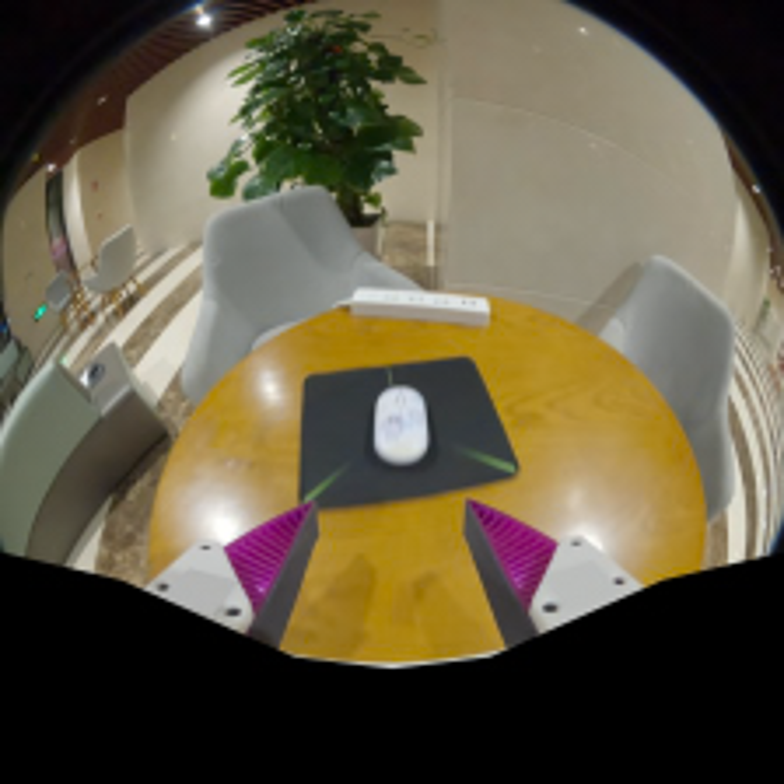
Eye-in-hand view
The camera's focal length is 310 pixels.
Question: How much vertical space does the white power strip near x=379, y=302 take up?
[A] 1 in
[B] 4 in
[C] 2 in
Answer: [A] 1 in

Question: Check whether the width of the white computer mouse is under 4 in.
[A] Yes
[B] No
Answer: [A] Yes

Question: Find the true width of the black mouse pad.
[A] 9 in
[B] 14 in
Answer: [A] 9 in

